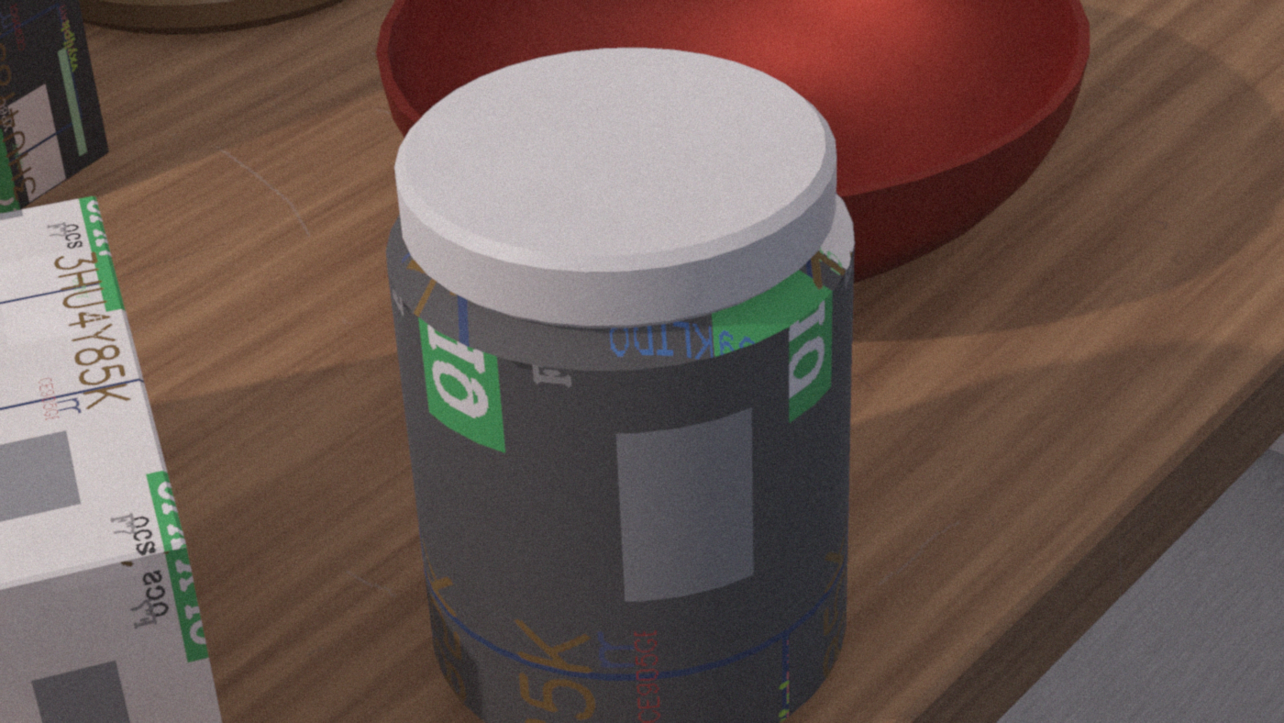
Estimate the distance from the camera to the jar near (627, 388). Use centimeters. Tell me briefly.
38.1 cm from the camera.

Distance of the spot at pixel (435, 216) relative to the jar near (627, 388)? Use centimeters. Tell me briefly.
That's roughly 4.6 cm.

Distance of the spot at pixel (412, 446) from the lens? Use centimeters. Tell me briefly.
42.6 cm, roughly.

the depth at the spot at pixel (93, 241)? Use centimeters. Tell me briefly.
Depth: 47.9 cm.

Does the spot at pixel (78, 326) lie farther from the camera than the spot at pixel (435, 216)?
Yes.

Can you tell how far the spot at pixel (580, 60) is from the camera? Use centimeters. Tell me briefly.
About 43.2 cm.

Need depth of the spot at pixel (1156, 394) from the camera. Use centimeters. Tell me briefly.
Approximately 53.8 cm.

